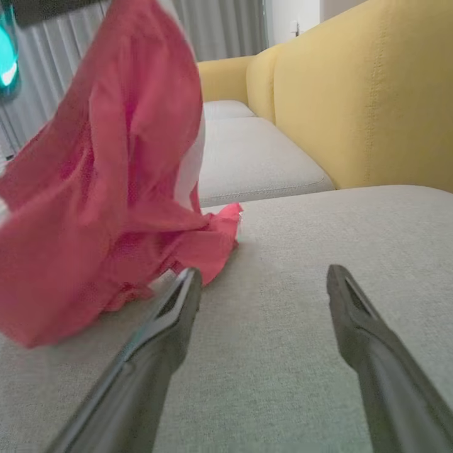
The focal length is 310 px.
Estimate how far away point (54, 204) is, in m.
0.197
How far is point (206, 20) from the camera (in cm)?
305.8
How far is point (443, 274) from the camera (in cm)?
29.1
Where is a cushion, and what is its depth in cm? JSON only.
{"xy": [257, 167], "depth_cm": 72.5}
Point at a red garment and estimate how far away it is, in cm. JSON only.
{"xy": [98, 230], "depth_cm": 20.8}
